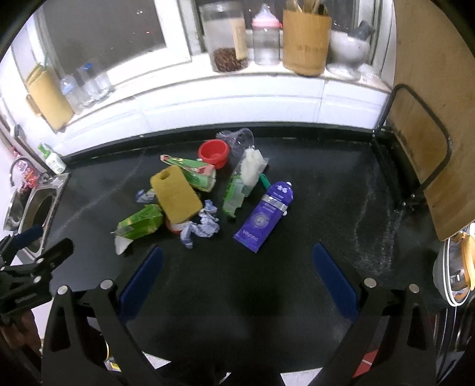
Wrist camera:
Query: Scanning the photo from the right edge inward, does the yellow sponge show up earlier than the purple tube?
Result: no
Query: If the green carton at pixel (139, 223) swapped spots with whatever lies at the centre of the frame, would the centre item head left or right?
Result: left
Query: After rotating the picture half a turn, is the green wrapper on the right or left of the yellow sponge?
Result: left
